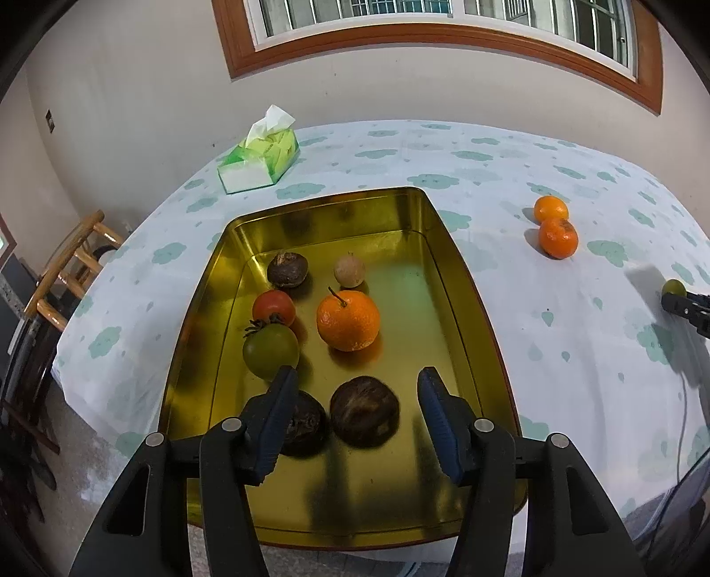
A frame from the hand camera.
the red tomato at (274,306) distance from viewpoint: 17.9 centimetres.
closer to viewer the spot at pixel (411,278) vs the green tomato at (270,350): The green tomato at (270,350).
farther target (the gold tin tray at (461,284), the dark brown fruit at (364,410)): The gold tin tray.
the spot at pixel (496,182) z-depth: 30.5 centimetres.
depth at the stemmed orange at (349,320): 15.8 centimetres.
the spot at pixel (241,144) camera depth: 35.7 centimetres.
